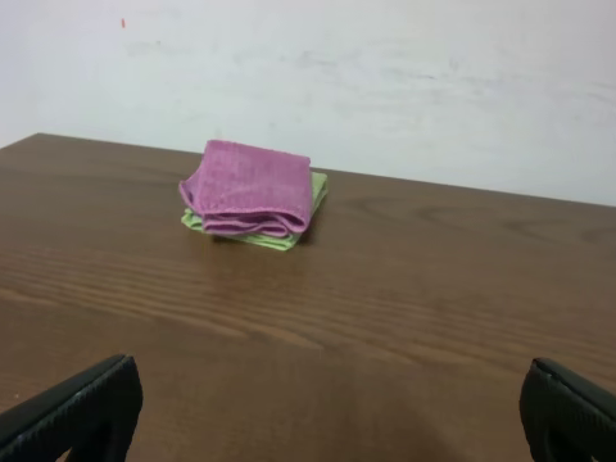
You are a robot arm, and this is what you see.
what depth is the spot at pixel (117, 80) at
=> The spot at pixel (117, 80) is at a depth of 0.659 m.
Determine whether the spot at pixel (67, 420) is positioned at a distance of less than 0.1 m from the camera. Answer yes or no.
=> Yes
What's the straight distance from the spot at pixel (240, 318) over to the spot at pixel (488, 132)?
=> As the crow flies, the spot at pixel (240, 318) to the spot at pixel (488, 132) is 0.450 m.
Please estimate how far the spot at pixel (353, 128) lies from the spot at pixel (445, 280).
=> Straight-line distance, the spot at pixel (353, 128) to the spot at pixel (445, 280): 0.308 m.
